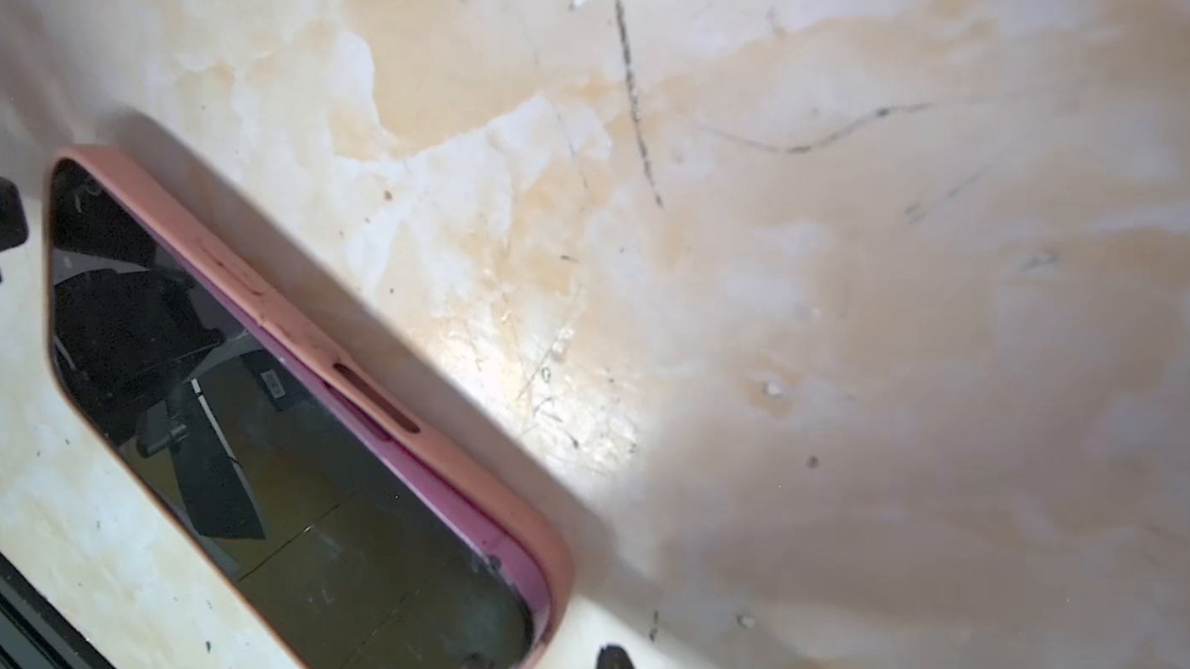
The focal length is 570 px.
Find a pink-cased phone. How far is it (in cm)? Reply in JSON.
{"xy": [455, 485], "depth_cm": 10.9}
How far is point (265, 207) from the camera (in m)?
0.126
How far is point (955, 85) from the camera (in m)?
0.072
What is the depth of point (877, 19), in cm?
7.4
